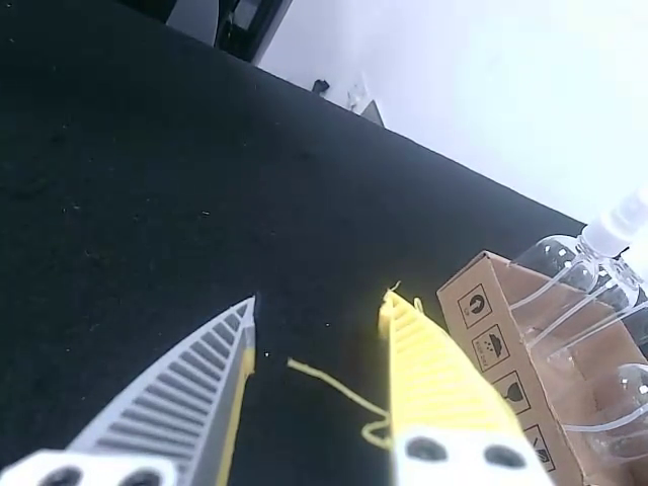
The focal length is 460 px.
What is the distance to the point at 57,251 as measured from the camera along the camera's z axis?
0.21 meters

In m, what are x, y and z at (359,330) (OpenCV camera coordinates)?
(0.029, 0.056, 0.276)

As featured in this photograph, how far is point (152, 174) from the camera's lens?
0.873 ft

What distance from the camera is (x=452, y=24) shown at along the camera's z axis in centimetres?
119.5

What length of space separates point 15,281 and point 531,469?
0.20 m

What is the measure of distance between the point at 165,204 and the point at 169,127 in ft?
0.23

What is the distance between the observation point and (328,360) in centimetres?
25.0

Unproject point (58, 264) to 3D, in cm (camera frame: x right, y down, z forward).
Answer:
(-11.2, 1.2, 20.3)

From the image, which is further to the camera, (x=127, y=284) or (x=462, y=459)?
(x=127, y=284)

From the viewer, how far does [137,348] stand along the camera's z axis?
19.8cm

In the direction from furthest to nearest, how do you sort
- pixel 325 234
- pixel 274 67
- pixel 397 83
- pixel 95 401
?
1. pixel 274 67
2. pixel 397 83
3. pixel 325 234
4. pixel 95 401

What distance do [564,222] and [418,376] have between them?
573 mm

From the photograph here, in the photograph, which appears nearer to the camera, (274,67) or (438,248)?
(438,248)

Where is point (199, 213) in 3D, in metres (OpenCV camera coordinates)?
(-0.065, -0.014, 0.267)

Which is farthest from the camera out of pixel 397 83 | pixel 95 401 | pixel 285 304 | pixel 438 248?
pixel 397 83

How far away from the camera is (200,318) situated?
22.4 cm

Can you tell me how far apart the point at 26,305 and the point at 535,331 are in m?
0.34

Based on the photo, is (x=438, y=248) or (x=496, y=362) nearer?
(x=496, y=362)

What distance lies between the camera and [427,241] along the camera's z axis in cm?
38.4

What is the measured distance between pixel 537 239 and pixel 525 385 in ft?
0.96

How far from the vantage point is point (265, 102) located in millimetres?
386

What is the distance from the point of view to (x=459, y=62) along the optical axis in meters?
1.14

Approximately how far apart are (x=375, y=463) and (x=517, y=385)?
0.313 ft
